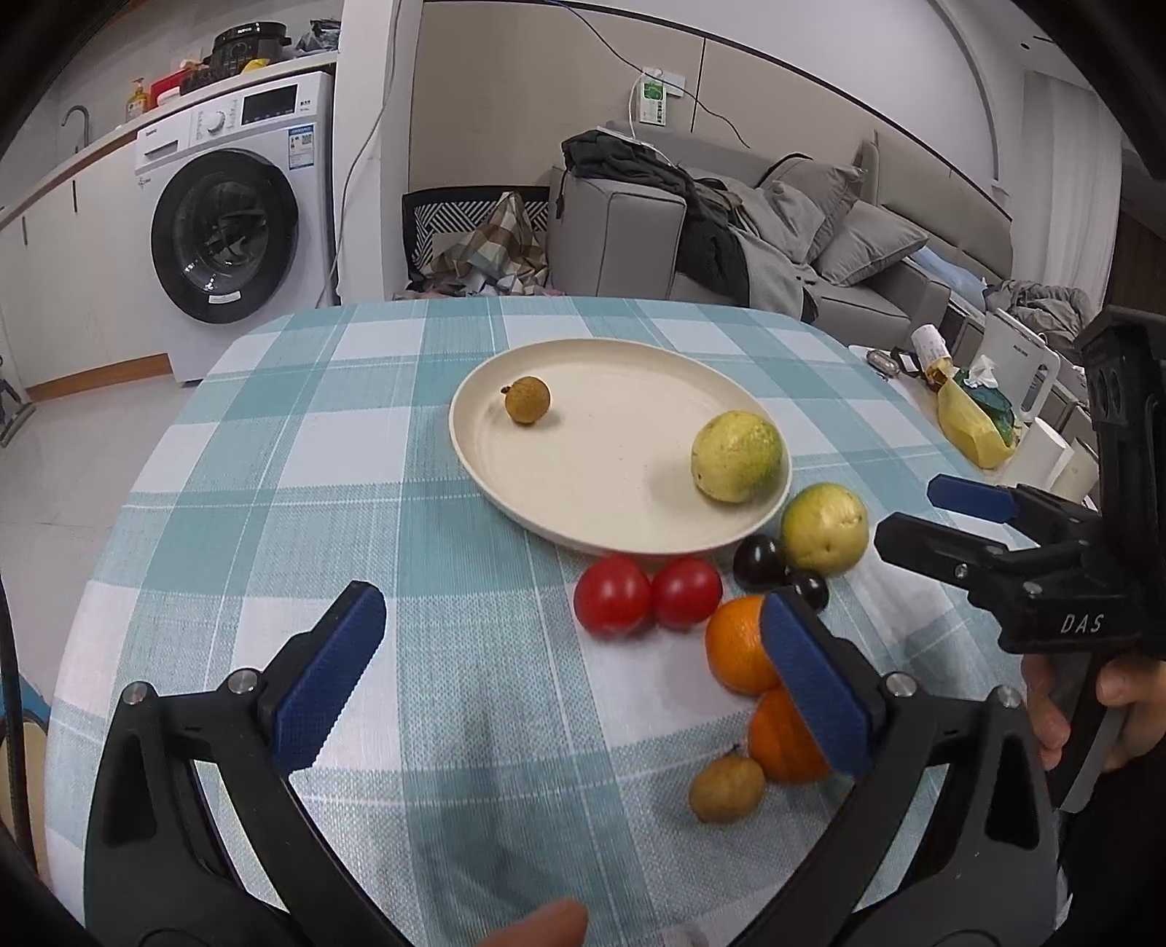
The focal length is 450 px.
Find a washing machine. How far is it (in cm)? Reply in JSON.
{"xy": [216, 238], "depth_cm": 91.9}
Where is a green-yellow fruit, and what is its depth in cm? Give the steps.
Pixel: (738, 445)
Edges: (732, 502), (739, 411)
Apparent span = √((739 − 732)² + (502 − 411)²) = 91 px
Actual span ≈ 4.6 cm
Distance = focal length × actual span / apparent span = 450 × 4.6 / 91 = 22.7 cm
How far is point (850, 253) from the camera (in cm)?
115.5
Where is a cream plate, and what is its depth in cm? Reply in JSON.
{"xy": [597, 478], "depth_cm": 24.3}
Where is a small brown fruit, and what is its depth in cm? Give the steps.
Pixel: (528, 399)
Edges: (507, 411), (547, 388)
Apparent span = √((547 − 507)² + (411 − 388)²) = 46 px
Actual span ≈ 2.7 cm
Distance = focal length × actual span / apparent span = 450 × 2.7 / 46 = 26.4 cm
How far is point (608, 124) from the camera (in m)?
1.254
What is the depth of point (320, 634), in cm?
8.1
